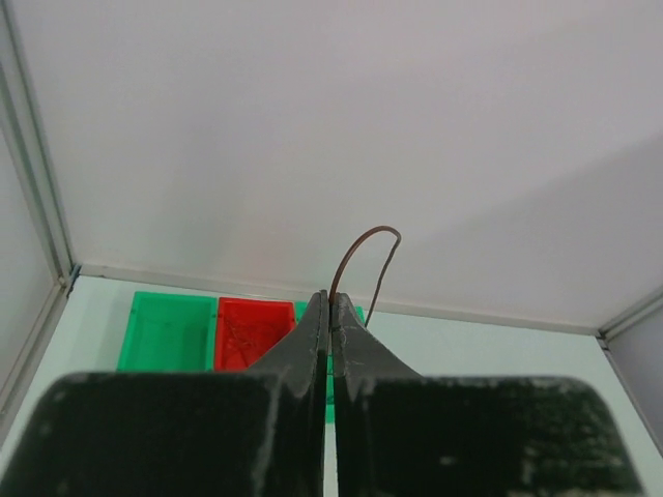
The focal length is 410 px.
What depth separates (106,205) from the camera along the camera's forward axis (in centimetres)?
61.0

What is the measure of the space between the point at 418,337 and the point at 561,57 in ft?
1.737

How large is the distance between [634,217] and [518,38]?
438 millimetres

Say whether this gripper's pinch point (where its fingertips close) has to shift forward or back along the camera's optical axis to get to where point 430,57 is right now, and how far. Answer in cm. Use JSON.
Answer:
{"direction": "forward", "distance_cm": 32.2}

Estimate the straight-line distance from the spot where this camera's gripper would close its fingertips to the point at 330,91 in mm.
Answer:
407

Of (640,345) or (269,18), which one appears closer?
(269,18)

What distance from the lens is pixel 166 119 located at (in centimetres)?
51.0

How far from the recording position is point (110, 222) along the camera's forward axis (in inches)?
25.05

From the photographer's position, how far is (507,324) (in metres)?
0.905

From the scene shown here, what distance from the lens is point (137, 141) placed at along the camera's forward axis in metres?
0.530

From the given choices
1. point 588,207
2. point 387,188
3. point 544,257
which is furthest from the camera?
point 544,257

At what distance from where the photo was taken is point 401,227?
683 mm

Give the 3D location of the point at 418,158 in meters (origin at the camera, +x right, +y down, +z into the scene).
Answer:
(0.119, -0.133, 0.579)

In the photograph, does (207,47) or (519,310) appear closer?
(207,47)

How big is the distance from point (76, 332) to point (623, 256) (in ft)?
3.214

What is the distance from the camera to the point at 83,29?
42.6 cm

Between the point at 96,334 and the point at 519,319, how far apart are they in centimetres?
84.6

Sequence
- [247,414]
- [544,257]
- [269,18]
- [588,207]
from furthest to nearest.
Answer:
[544,257]
[588,207]
[269,18]
[247,414]

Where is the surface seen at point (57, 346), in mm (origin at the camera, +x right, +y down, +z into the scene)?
(-408, 139, 589)

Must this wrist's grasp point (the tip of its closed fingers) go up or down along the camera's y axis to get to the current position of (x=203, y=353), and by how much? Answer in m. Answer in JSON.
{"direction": "down", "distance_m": 0.145}

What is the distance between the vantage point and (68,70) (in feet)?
1.501

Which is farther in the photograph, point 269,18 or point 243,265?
point 243,265

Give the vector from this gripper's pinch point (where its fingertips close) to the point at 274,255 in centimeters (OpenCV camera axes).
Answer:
(-10.6, -1.2, 56.8)

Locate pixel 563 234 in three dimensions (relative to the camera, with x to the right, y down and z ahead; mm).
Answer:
(410, -31, 723)

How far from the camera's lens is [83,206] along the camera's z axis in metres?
0.609

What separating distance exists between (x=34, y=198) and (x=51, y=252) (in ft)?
0.381

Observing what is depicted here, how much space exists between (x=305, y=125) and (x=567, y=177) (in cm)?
41.3
